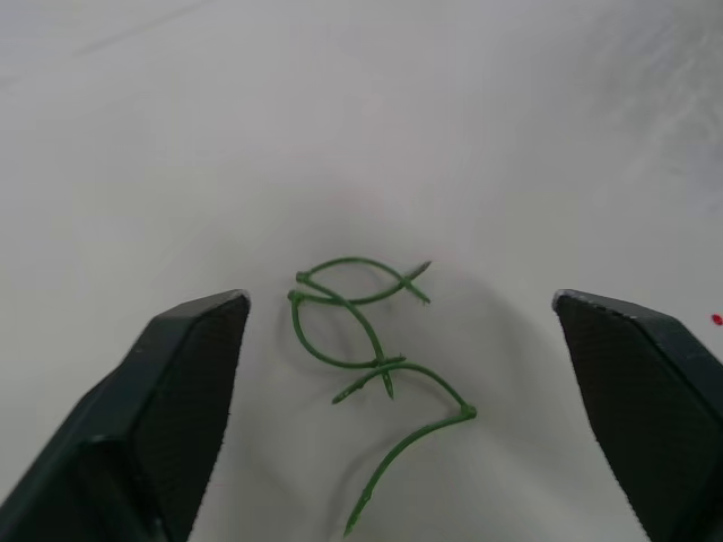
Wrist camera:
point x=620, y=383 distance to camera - 0.074 m
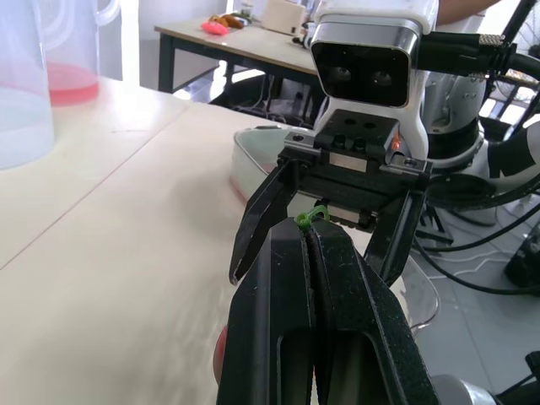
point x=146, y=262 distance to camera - 0.329 m
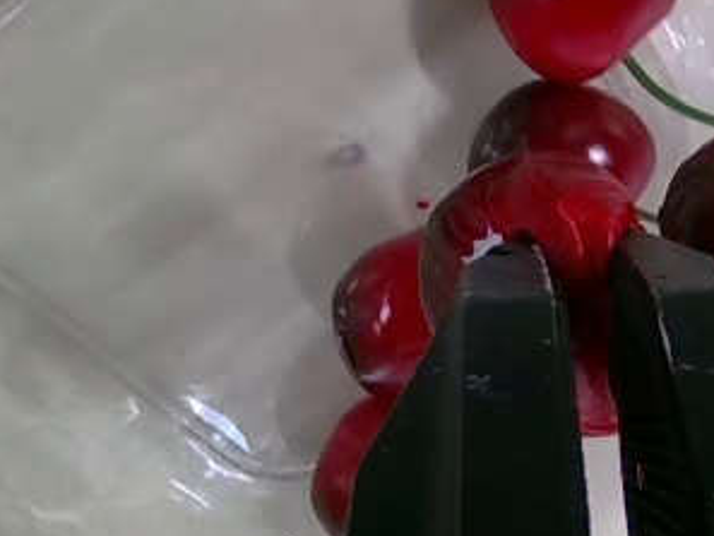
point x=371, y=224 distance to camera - 0.170 m
